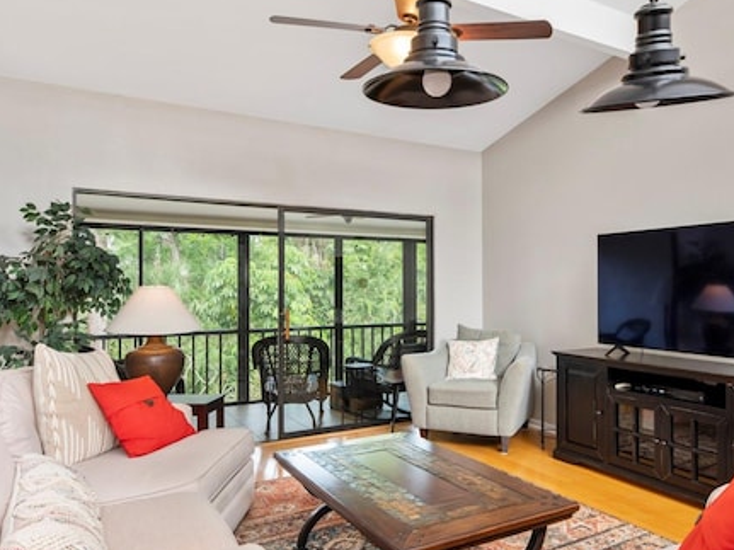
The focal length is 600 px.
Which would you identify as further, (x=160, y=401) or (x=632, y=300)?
(x=632, y=300)

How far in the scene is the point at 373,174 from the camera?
5.32 m

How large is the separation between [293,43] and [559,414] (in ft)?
10.2

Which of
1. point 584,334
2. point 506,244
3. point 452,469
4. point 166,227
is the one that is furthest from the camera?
point 166,227

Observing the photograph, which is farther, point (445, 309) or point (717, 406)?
point (445, 309)

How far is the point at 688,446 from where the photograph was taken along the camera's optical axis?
330 centimetres

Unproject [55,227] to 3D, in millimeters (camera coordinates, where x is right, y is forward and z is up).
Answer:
(-1968, 4027, 301)

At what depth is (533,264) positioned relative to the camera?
505 centimetres

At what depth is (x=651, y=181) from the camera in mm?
3991

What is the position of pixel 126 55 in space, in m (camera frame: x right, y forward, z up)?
(-1.48, 3.90, 1.36)

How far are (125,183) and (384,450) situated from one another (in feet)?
9.11

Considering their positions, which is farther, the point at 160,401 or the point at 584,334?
the point at 584,334

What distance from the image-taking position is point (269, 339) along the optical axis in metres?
5.48

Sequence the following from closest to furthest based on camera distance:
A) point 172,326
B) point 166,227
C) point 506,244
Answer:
point 172,326 < point 506,244 < point 166,227

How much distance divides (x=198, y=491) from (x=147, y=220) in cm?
419

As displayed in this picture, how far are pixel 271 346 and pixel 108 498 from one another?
9.93 ft

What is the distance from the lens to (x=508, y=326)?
537 cm

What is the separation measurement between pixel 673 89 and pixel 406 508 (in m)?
1.63

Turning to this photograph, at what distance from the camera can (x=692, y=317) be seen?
3450 millimetres

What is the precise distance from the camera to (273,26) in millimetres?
3671

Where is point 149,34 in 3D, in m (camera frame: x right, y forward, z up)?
(-1.28, 3.71, 1.42)

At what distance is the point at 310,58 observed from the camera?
404 cm

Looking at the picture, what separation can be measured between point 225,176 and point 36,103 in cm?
128
